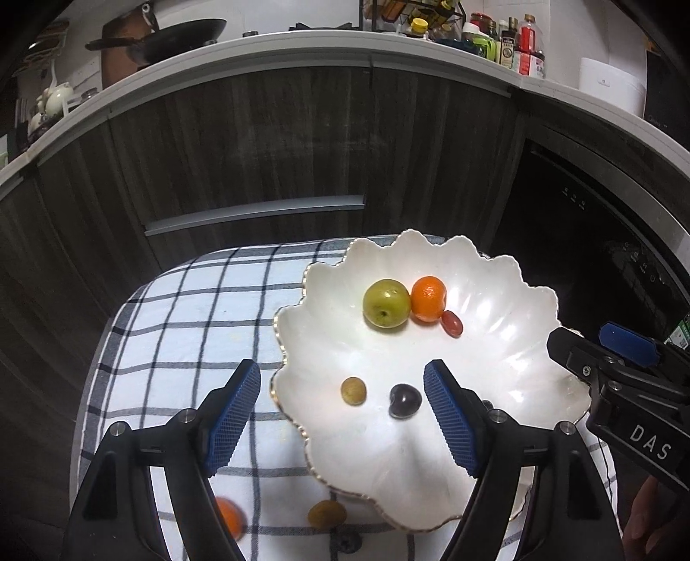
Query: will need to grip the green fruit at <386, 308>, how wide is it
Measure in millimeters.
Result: 47 millimeters
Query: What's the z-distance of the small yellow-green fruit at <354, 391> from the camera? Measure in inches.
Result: 8.0 inches
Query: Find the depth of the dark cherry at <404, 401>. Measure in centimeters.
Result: 19.4 centimeters
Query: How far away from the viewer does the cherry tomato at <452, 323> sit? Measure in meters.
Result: 0.256 meters
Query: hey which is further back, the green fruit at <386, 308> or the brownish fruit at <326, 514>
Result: the green fruit
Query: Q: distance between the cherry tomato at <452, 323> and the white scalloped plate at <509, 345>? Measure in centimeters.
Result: 7.2 centimeters
